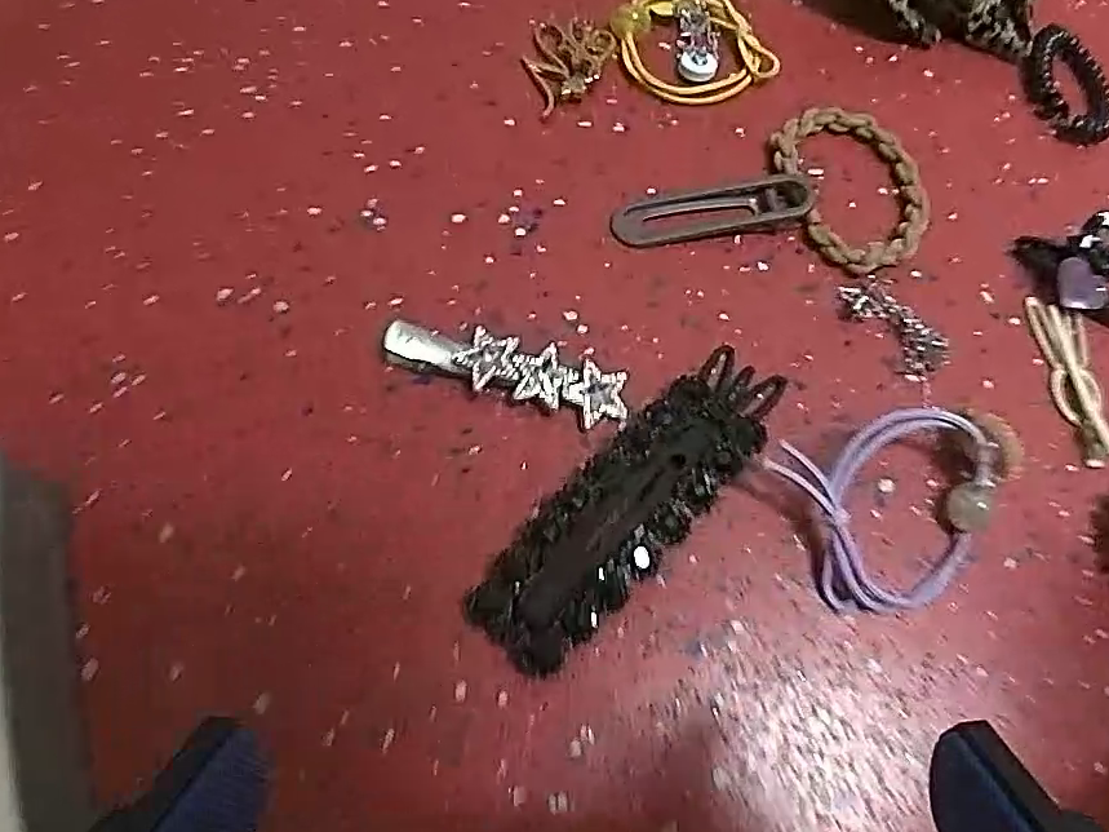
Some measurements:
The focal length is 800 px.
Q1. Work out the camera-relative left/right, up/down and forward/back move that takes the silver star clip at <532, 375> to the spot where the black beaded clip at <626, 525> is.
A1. 2.3 cm to the right, 3.7 cm down, 1.2 cm back

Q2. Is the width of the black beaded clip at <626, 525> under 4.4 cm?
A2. yep

